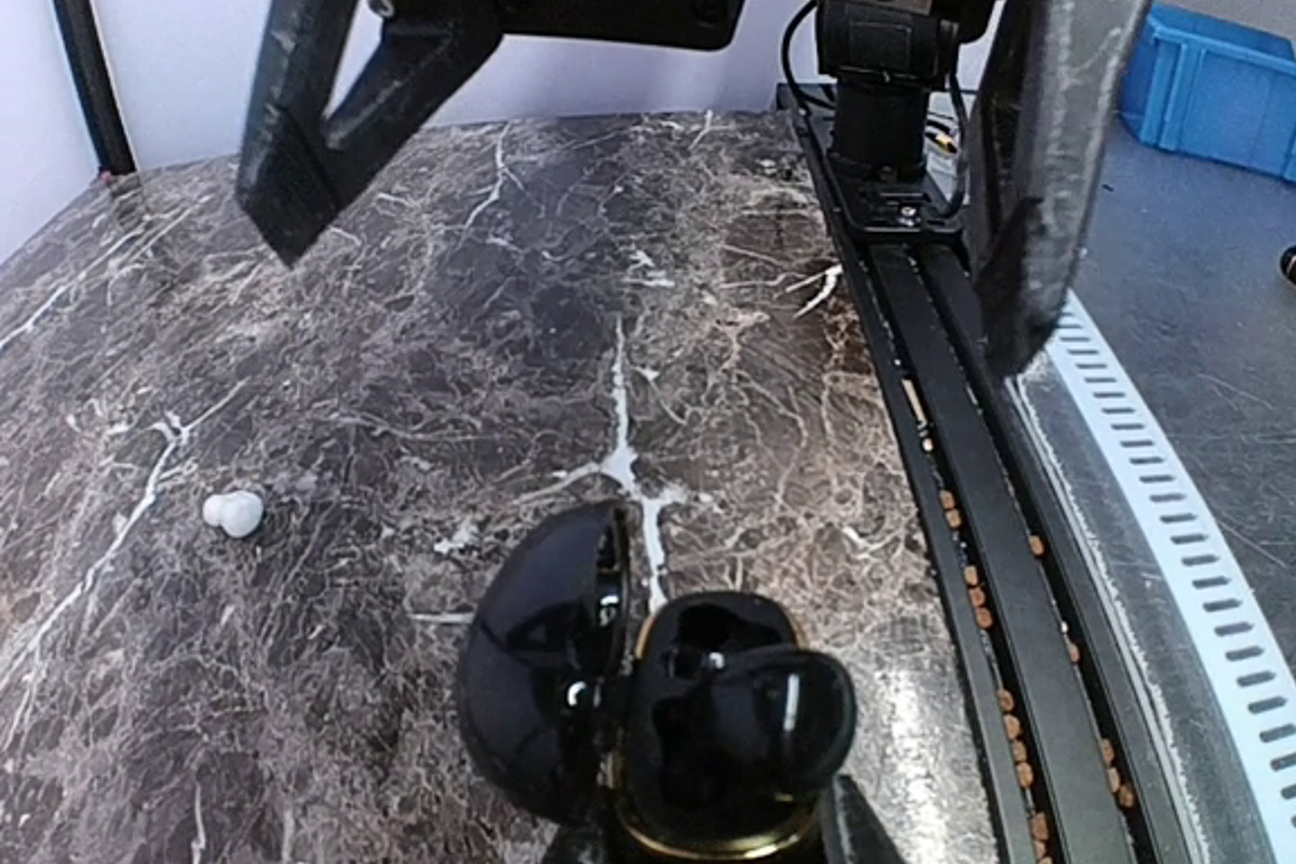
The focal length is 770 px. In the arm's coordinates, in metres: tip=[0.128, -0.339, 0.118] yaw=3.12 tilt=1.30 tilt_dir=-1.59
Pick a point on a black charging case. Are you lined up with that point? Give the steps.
Black charging case: at (716, 736)
Going straight down, the gripper lands at: (720, 813)
Offset right in the image ≈ -0.001 m
Offset up in the image ≈ -0.005 m (measured parallel to the ground, though from here the point appears above the landing spot)
Image right, in the arm's axes = (cos(yaw), sin(yaw)) = (cos(3.12), sin(3.12)) = (-1.000, 0.022)
Image up, in the arm's axes = (-sin(yaw), cos(yaw)) = (-0.022, -1.000)
Move = offset right × image right + offset up × image up = -0.001 × (-1.000, 0.022) + (-0.005) × (-0.022, -1.000) = (0.001, 0.005) m
New position = tip + move = (0.128, -0.339) + (0.001, 0.005) = (0.129, -0.334) m
Distance to move = √(0.001² + 0.005²) = 0.005 m
Lined up (within 0.02 m)? 0.005 < 0.02, so yes
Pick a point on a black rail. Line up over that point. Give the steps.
Black rail: at (993, 604)
Going straight down, the gripper lands at: (720, 813)
Offset right in the image ≈ 0.097 m
Offset up in the image ≈ 0.111 m
Image right, in the arm's axes = (cos(yaw), sin(yaw)) = (cos(3.12), sin(3.12)) = (-1.000, 0.022)
Image up, in the arm's axes = (-sin(yaw), cos(yaw)) = (-0.022, -1.000)
Move = offset right × image right + offset up × image up = 0.097 × (-1.000, 0.022) + 0.111 × (-0.022, -1.000) = (-0.099, -0.109) m
New position = tip + move = (0.128, -0.339) + (-0.099, -0.109) = (0.029, -0.448) m
Distance to move = √((-0.099)² + (-0.109)²) = 0.147 m
Lined up already (within 0.02 m)? 0.147 ≥ 0.02, so no
